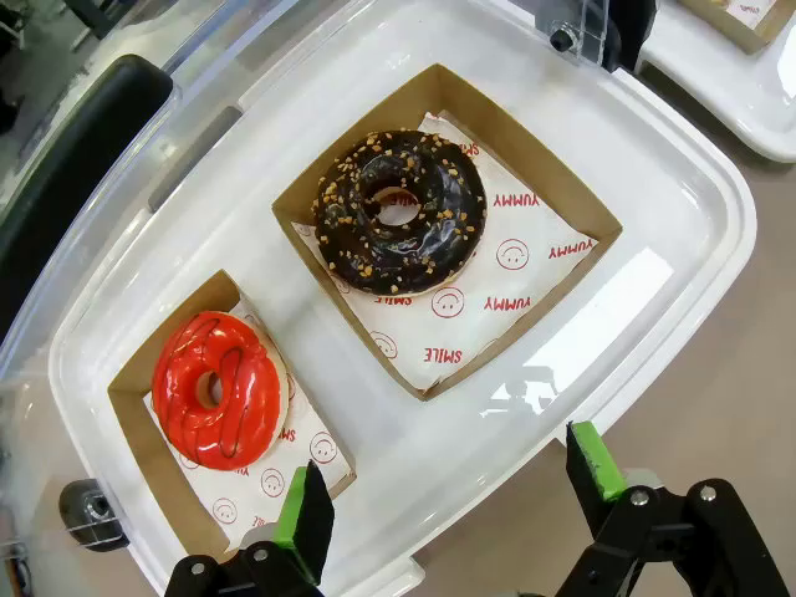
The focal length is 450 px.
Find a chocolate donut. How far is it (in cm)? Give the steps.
Position in the image: (382, 258)
Edges: (314, 212), (485, 212)
Size in the image = 485 − 314 = 171 px
True size ≈ 8.9 cm
Distance from the camera = focal length × true size / size in the image = 450 × 8.9 / 171 = 23.4 cm
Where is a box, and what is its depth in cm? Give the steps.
Position in the image: (435, 92)
Edges: (343, 314), (538, 140)
Size in the image = √((538 − 343)² + (314 − 140)²) = 261 px
True size ≈ 13.7 cm
Distance from the camera = focal length × true size / size in the image = 450 × 13.7 / 261 = 23.6 cm
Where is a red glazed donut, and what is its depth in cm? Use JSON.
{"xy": [222, 435], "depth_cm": 23.0}
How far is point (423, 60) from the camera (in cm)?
26.1
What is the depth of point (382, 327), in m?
0.234
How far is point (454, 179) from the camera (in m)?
0.218
